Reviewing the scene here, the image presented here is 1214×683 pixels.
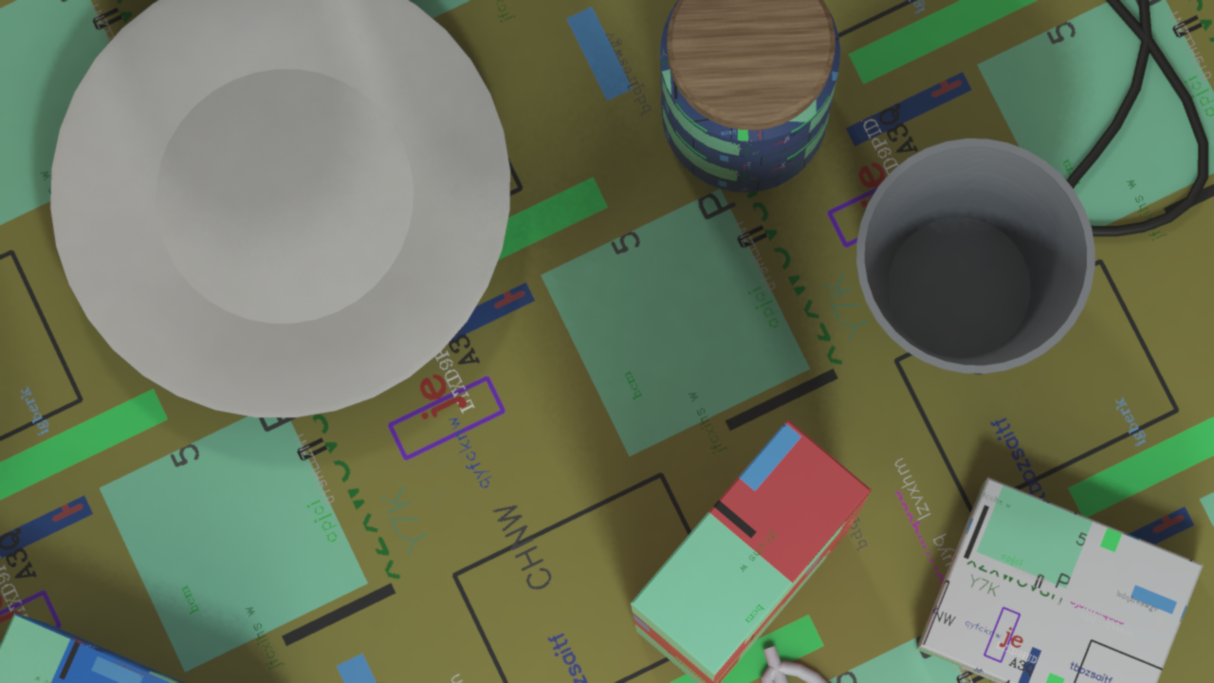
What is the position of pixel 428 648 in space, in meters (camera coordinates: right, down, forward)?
(-0.071, 0.121, 1.390)

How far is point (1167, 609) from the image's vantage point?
1360mm

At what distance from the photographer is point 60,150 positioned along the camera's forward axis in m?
1.401

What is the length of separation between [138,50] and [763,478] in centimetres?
35.0

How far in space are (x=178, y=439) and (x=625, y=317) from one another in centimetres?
18.5

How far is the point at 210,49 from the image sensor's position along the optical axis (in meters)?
1.415

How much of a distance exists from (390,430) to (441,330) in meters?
0.047

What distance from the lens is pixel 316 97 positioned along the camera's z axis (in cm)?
141.7

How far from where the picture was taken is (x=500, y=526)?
1396mm

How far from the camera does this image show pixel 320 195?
141.2 centimetres

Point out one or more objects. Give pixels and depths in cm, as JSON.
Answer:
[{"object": "cup", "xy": [975, 255], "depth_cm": 140.3}]

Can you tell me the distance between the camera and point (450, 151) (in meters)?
1.406

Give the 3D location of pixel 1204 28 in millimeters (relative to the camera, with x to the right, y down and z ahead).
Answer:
(241, -126, 1418)

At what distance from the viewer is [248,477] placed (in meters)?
1.401

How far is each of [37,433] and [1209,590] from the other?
0.469m
